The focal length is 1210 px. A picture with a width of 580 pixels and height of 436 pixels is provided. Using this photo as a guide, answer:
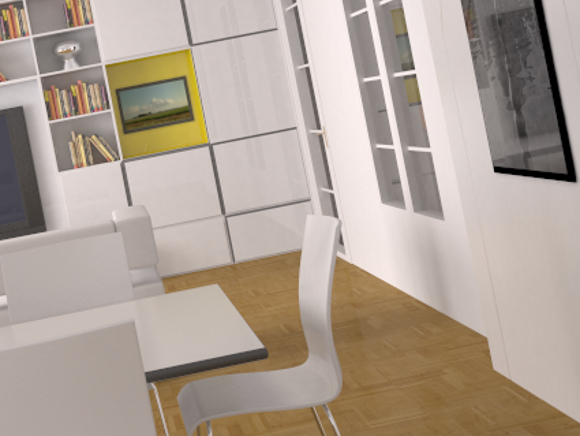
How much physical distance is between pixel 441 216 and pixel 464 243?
0.49 m

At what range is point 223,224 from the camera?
10.0m

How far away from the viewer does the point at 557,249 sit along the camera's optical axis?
14.0 ft

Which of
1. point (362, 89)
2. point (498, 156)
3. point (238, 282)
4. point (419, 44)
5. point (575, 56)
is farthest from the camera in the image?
point (238, 282)

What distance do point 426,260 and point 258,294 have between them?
1849mm

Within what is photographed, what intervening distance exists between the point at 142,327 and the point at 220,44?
647cm

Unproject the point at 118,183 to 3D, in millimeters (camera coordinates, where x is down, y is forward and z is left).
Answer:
(-275, 9842, 1404)

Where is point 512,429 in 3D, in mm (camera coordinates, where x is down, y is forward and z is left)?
(744, 4502, -781)

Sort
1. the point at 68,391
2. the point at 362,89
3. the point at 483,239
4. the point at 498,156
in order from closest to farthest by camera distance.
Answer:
the point at 68,391
the point at 498,156
the point at 483,239
the point at 362,89

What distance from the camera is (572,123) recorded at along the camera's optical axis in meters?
3.89

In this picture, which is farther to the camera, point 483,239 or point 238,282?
point 238,282

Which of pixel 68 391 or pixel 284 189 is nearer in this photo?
pixel 68 391

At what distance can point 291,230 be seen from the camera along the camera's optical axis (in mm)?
10102

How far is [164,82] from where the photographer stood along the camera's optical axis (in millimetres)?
10132

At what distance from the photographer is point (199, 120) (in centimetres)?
1021

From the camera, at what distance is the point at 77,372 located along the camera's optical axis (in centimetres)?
258

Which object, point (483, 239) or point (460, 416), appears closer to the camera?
point (460, 416)

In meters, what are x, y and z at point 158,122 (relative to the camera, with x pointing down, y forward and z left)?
(-0.80, 10.15, 1.10)

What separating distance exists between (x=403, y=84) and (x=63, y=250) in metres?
2.65

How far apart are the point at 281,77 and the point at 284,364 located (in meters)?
4.29

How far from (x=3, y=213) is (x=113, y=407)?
24.8 feet

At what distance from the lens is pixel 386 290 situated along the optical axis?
25.1 ft

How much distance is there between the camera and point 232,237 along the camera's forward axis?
10.0m
